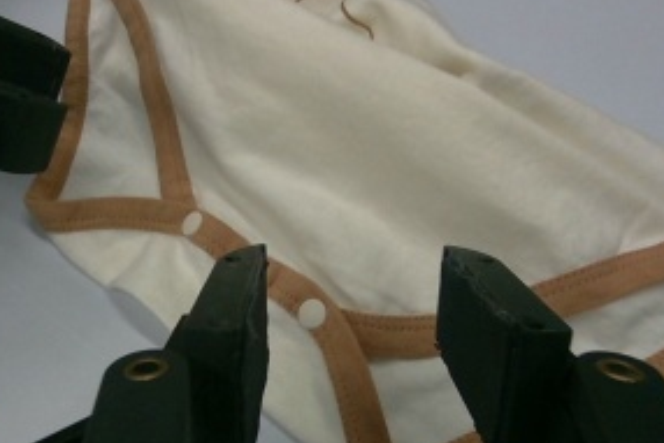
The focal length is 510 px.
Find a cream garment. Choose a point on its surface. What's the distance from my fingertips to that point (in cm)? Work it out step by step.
Where the fingertips would meet: at (352, 292), depth ~ 11.2 cm
Cream garment: at (286, 124), depth ~ 16.7 cm
Ahead = object depth - fingertip depth = 16.7 - 11.2 = 5.5 cm
Right of the fingertips ~ -1.7 cm
Down from the fingertips ~ -5.2 cm
Straight-line distance = sqrt(ahead**2 + right**2 + down**2) = sqrt(5.5**2 + (-1.7)**2 + (-5.2)**2) = 7.8 cm
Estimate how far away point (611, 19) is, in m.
0.239
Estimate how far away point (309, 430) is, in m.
0.142
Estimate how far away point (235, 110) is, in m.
0.173
